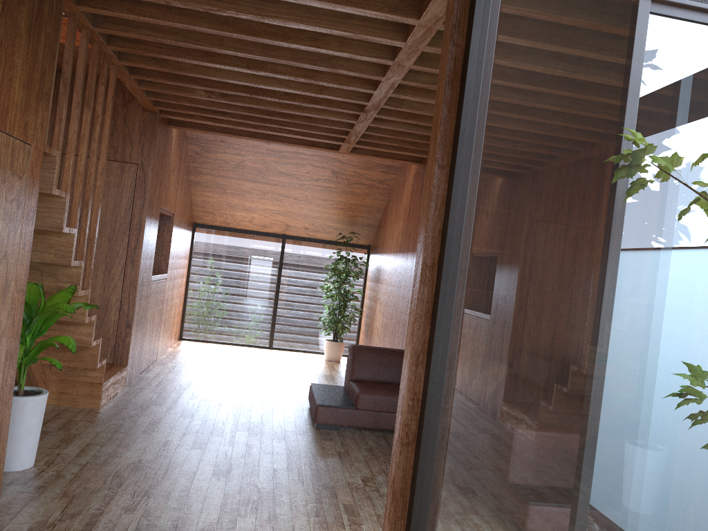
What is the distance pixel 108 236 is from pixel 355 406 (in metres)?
2.47

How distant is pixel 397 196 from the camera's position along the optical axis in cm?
697

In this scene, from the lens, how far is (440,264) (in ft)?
6.65

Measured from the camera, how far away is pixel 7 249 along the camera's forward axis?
2.51 m

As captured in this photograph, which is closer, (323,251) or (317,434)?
(317,434)

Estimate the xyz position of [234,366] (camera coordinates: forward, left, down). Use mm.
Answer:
(6666, 1414, 1055)

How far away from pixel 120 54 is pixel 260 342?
5.04 m

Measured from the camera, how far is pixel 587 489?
1051mm

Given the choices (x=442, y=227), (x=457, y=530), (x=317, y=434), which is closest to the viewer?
(x=457, y=530)

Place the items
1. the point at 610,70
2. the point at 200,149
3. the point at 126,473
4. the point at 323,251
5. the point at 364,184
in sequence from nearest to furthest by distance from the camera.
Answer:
the point at 610,70, the point at 126,473, the point at 200,149, the point at 364,184, the point at 323,251

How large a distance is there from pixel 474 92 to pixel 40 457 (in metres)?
2.92

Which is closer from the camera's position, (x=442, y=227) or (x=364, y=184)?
(x=442, y=227)

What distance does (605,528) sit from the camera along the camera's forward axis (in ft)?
3.24

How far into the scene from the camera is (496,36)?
1.84 metres

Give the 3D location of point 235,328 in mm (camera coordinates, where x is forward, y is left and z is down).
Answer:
(8205, 1722, 800)

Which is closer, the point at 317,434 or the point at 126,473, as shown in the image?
the point at 126,473

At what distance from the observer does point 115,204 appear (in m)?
5.07

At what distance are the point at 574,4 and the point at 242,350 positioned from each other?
6.96 m

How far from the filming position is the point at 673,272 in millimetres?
897

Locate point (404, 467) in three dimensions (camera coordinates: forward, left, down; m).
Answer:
(2.05, -0.13, 0.67)

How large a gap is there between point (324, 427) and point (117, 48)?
9.42 feet

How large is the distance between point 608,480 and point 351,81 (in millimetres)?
3120

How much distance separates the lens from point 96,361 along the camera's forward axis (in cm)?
414
